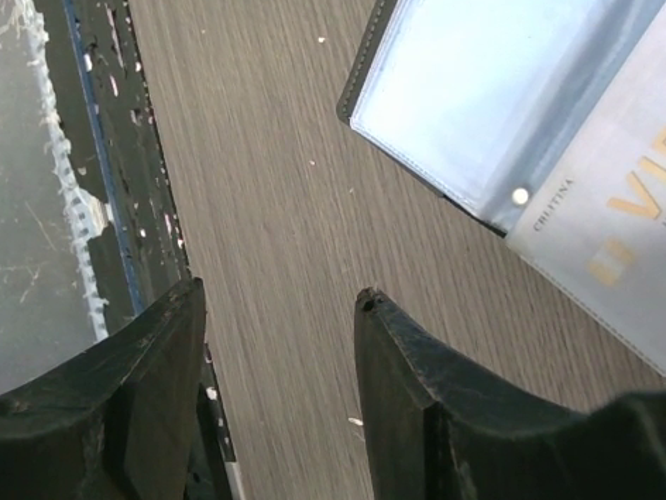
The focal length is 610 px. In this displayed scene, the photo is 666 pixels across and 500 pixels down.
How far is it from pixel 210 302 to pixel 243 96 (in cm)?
11.0

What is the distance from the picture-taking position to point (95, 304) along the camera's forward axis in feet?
1.326

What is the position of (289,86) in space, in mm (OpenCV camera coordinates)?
(-18, -69, 255)

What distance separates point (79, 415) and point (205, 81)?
0.813ft

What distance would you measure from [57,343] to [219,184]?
24.9 cm

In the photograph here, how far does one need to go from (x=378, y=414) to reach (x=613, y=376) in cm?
11.2

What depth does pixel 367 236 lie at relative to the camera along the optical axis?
0.795ft

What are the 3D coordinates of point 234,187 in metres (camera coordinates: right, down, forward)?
(-0.047, -0.030, 0.291)

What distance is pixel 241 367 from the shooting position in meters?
0.312

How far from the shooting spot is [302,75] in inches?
9.81

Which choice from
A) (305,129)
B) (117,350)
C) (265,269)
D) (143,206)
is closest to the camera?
(117,350)

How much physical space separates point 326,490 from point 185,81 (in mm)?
210

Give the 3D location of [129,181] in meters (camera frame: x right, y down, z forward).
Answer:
(-0.121, -0.041, 0.355)

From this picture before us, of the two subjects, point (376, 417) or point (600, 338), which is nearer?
point (376, 417)

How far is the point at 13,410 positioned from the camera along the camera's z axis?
0.236 ft

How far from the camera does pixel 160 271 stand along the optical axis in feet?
1.146

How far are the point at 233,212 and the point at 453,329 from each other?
126 millimetres

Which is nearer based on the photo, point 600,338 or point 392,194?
point 600,338

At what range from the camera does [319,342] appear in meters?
0.271

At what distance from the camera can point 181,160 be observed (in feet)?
1.041

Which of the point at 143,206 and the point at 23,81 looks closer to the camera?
the point at 143,206

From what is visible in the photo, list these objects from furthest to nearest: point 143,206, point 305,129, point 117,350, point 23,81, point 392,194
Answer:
1. point 23,81
2. point 143,206
3. point 305,129
4. point 392,194
5. point 117,350

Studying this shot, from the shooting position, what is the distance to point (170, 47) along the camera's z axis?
12.08 inches
